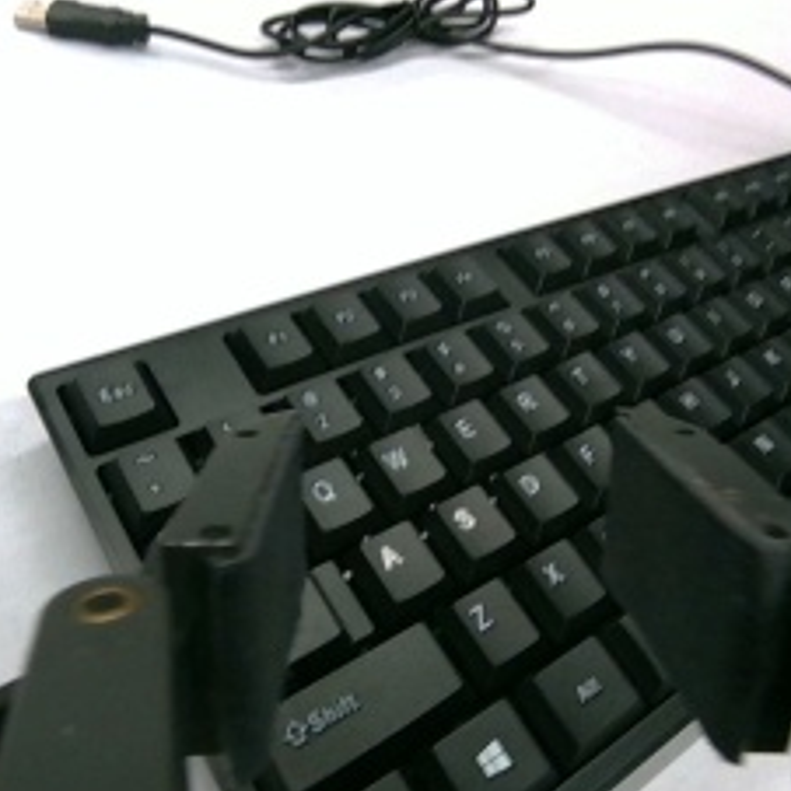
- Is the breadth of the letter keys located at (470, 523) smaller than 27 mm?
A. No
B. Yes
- B. Yes
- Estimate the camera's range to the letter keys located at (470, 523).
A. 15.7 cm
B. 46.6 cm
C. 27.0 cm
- A. 15.7 cm
